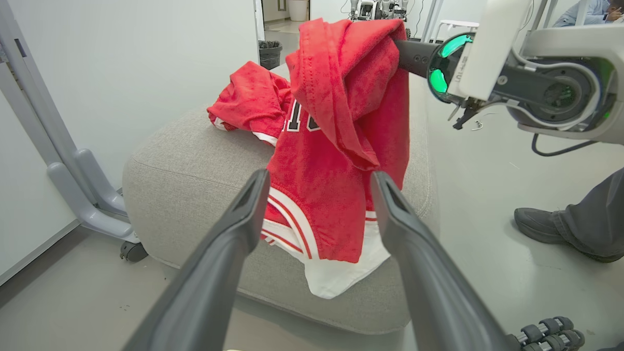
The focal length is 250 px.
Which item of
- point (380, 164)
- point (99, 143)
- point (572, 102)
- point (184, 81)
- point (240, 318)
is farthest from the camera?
point (184, 81)

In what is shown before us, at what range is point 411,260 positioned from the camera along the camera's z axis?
0.254 ft

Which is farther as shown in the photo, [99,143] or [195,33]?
[195,33]

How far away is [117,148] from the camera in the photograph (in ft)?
2.38

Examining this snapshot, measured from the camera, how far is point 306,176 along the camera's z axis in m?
0.24

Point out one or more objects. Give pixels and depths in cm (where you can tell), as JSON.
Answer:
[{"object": "hanging garment", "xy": [338, 157]}, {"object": "bin", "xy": [270, 52], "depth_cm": 141.5}]

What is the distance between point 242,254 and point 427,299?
0.06m

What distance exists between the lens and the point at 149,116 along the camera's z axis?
31.58 inches

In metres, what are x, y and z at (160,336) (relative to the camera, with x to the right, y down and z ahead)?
(-0.032, 0.034, 0.051)

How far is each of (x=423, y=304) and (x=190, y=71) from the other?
1.06m

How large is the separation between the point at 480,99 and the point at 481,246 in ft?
2.36

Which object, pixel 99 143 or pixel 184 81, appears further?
pixel 184 81

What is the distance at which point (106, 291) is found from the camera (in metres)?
0.57

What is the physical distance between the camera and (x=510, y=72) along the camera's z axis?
16.0cm

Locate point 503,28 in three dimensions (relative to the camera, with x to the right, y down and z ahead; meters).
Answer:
(0.107, -0.082, 0.138)

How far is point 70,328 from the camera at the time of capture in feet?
1.65

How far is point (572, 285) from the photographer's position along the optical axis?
0.60 meters

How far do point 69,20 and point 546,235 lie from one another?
1360 millimetres
